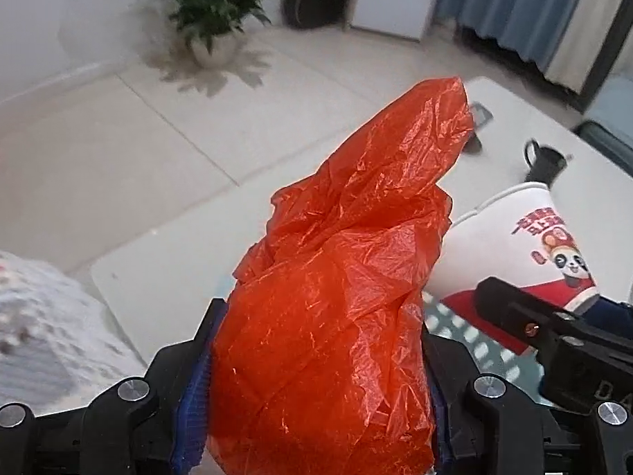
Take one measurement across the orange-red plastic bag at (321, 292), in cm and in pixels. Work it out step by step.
Actual size ≈ 4.5 cm
Edge pixels: (237, 282), (421, 305)
Apparent size = √((421 - 237)² + (305 - 282)²) = 185 px
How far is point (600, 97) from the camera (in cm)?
145.7
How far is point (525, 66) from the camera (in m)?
2.317
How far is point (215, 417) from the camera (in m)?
0.087
